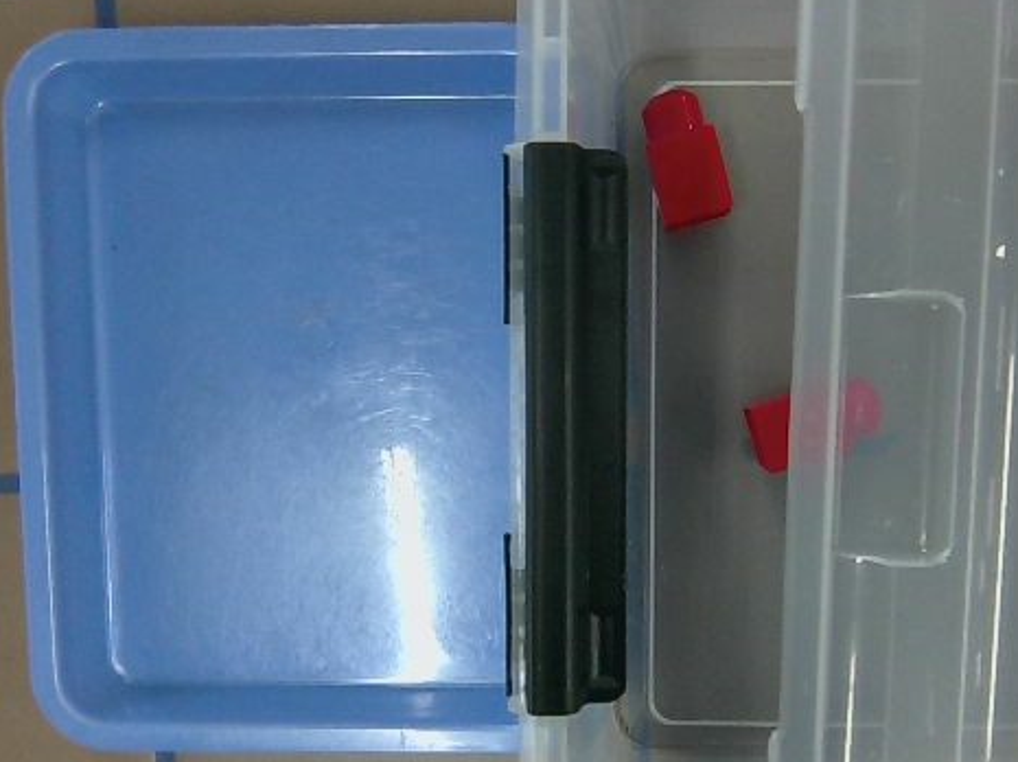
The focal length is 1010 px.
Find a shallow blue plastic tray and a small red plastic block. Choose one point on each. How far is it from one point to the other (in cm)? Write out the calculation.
Shallow blue plastic tray: at (259, 336), depth ≈ 48.7 cm
Small red plastic block: at (684, 143), depth ≈ 43.7 cm
Gap across the image ≈ 21.5 cm
Depth gap = 48.7 − 43.7 = 5.0 cm
Distance = √(gap across the image² + depth gap²) = √(21.5² + 5.0²) = 22.1 cm
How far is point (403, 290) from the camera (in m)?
0.483
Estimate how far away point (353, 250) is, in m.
0.482
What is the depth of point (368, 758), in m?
0.501
